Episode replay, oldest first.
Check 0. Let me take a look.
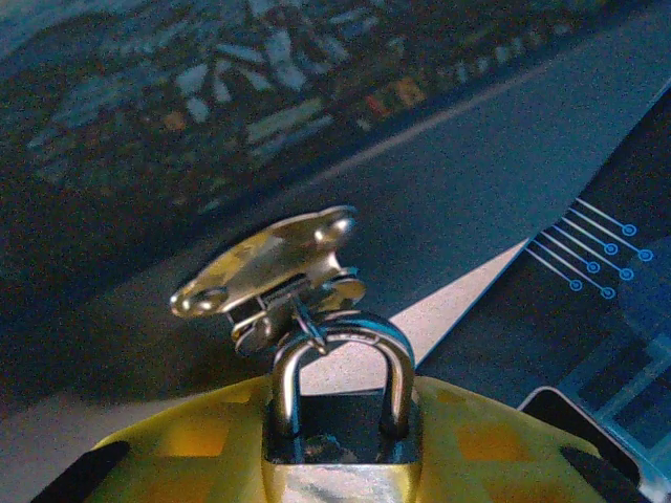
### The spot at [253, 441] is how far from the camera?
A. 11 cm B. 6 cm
B.

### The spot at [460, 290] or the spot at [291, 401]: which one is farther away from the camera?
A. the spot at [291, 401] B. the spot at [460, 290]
B.

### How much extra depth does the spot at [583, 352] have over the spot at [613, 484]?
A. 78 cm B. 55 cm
B.

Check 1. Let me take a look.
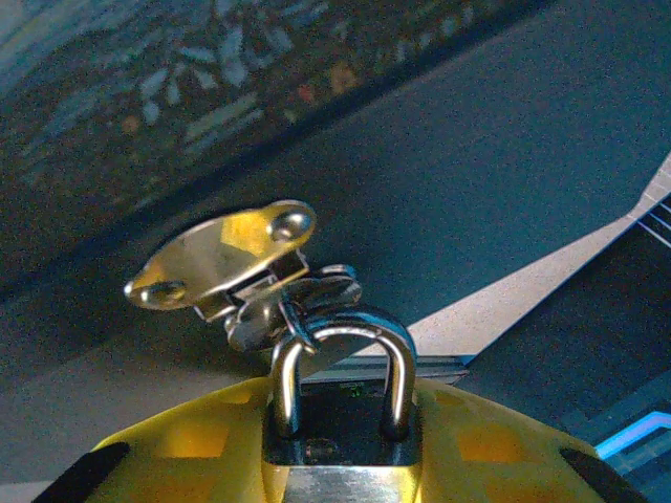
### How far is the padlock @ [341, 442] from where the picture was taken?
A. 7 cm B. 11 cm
A.

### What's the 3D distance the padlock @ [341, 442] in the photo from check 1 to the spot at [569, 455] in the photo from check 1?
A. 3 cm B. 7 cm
A.

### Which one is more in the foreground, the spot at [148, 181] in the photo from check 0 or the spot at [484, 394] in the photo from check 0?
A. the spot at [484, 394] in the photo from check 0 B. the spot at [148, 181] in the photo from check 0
B.

